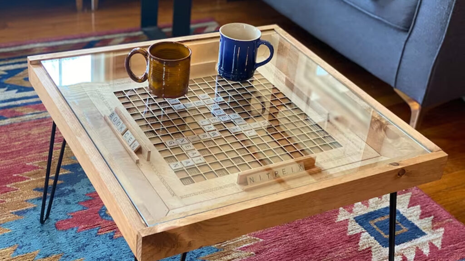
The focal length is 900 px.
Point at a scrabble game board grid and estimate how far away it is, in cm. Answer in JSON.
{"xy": [226, 142], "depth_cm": 156.7}
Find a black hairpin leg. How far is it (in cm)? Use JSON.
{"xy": [48, 175], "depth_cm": 179.8}
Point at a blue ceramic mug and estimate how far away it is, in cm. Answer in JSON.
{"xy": [239, 51], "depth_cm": 169.4}
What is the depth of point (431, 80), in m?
2.18
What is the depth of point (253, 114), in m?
1.66
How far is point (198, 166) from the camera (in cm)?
150.2
